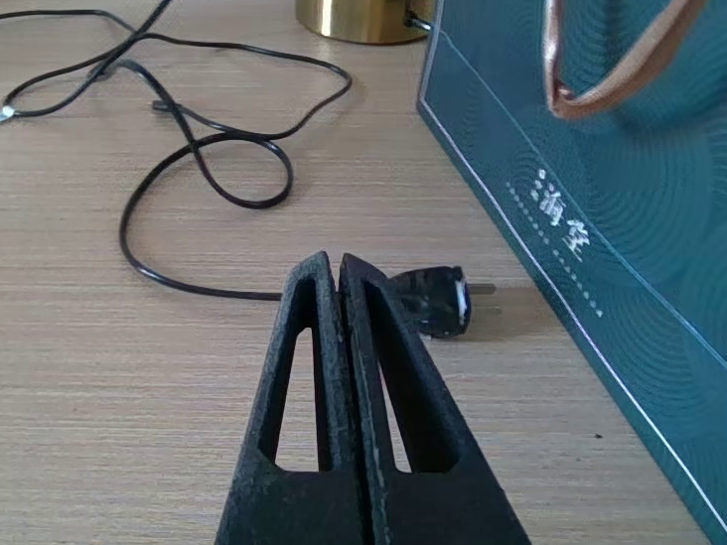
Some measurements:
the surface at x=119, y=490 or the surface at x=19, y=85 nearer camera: surface at x=119, y=490
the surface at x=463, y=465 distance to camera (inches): 3.3
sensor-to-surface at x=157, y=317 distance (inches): 11.4
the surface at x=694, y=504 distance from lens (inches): 9.7
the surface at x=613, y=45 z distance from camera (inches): 9.5
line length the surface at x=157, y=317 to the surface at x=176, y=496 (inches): 3.6
